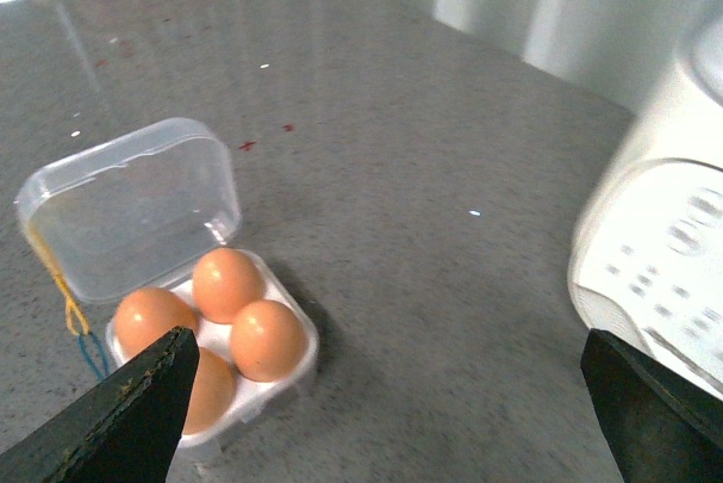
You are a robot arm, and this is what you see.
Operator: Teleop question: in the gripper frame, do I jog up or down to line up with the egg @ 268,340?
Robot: You'd move down.
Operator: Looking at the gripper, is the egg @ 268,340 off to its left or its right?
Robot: That's left.
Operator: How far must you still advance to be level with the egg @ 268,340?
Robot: 11.1 cm or so.
